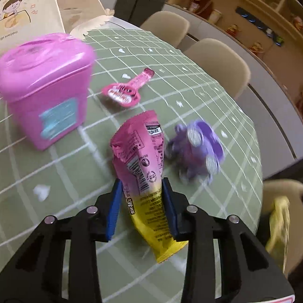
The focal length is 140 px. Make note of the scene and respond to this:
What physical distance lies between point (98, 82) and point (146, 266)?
0.25m

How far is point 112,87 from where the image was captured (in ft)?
0.58

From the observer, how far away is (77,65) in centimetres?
7.6

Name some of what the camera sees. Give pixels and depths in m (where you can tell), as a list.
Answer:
- crinkly pink-and-yellow snack wrapper [142, 177]: 0.110 m
- checked green desk [14, 168]
- blurred purple toy carriage [195, 151]: 0.147 m
- glossy pink lidded box [46, 98]: 0.074 m

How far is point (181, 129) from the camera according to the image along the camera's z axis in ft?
0.53

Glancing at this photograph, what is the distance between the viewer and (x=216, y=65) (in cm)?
63.4

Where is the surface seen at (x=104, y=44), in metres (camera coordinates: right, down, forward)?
(-0.110, -0.267, 0.266)

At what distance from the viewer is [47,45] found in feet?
0.21

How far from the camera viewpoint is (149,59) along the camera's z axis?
29.0 cm

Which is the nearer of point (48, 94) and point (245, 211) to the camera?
point (48, 94)

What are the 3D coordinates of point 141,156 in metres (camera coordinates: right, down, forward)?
(-0.008, 0.004, 0.114)

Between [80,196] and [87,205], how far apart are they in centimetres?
1.1

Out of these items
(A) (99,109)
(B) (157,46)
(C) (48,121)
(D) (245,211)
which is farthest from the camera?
(B) (157,46)

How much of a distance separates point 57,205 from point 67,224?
58mm

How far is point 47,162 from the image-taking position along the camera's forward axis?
118mm

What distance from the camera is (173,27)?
2.354 ft

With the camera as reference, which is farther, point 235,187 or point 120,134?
point 235,187

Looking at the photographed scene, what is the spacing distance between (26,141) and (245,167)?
36.0 cm
